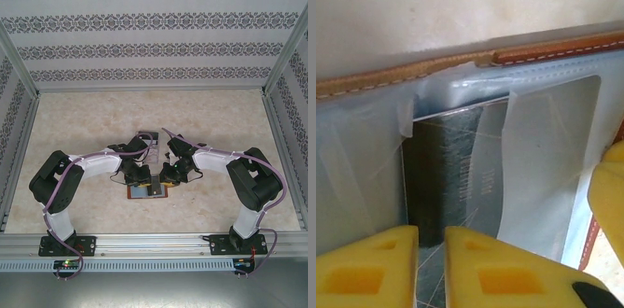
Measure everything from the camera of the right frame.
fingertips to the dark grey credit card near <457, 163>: 2.3cm.
